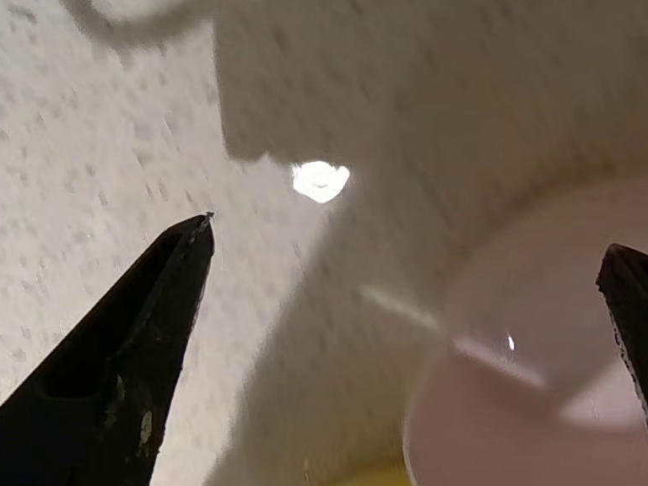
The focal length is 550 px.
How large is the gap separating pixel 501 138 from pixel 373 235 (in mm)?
45

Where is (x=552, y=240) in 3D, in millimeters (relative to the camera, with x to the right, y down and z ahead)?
(65, -1, 152)

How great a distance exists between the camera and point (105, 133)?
157 millimetres

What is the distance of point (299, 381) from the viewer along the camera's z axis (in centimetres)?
19.5

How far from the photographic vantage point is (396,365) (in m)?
0.186

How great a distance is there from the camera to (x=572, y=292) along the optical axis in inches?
6.16

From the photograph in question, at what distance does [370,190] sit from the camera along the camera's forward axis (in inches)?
6.08

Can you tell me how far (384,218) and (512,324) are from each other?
0.052 m

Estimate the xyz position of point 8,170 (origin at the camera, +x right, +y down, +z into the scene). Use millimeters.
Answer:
(-92, -21, 167)

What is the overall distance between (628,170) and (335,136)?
0.259ft

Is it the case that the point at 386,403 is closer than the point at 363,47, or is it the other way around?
the point at 363,47

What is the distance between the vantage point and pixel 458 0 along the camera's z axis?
12.7cm

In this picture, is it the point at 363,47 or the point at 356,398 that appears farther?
the point at 356,398

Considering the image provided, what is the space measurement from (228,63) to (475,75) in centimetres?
6.2

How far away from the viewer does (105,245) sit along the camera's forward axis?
0.578ft

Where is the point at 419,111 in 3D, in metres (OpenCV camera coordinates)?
(0.025, -0.034, 0.141)

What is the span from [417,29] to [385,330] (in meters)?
0.093

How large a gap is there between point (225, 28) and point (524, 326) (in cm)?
11.9

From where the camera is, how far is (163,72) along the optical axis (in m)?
0.146

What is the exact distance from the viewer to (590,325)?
0.160 metres
